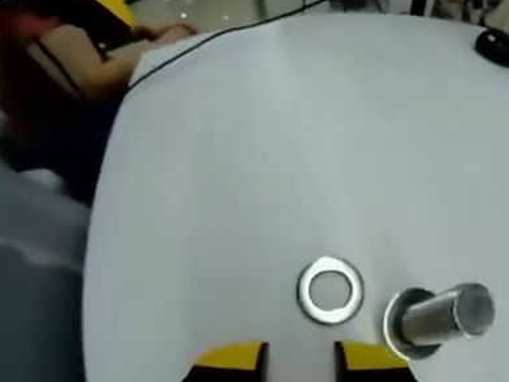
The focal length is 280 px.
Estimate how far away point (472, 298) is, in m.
0.072
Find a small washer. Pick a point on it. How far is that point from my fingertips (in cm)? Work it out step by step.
Where the fingertips would meet: at (298, 348), depth ≈ 12.5 cm
Small washer: at (325, 264), depth ≈ 15.0 cm
Forward = object depth - fingertip depth = 15.0 - 12.5 = 2.5 cm
Right of the fingertips ≈ 1.6 cm
Down from the fingertips ≈ -3.8 cm
Straight-line distance = √(forward² + right² + down²) = √(2.5² + 1.6² + (-3.8)²) = 4.8 cm
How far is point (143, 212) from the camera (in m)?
0.174
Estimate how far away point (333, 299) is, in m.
0.142
